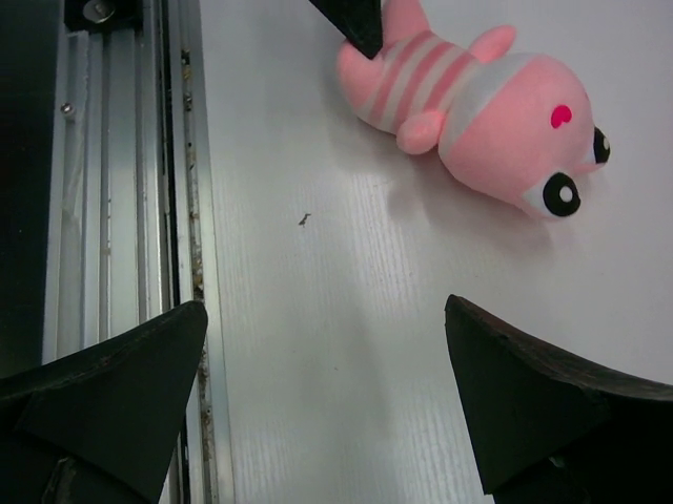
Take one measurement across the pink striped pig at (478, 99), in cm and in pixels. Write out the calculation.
Actual size ≈ 17.0 cm
Opposite edges: (383, 48), (600, 166)
Apparent size = √((600 - 383)² + (166 - 48)²) = 247 px
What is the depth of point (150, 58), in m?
0.370
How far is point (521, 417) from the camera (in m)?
0.087
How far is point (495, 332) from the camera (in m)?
0.106
